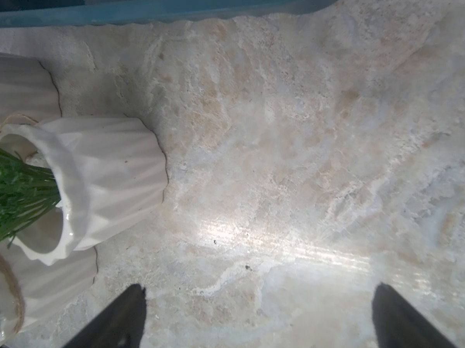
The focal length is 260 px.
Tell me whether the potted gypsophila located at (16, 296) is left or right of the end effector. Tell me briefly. Pretty sure it's left.
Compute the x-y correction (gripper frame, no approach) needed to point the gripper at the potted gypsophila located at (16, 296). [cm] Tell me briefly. Shift 20.8 cm to the left and 11.1 cm down.
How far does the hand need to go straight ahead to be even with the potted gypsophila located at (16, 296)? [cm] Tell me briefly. Roughly 8.0 cm.
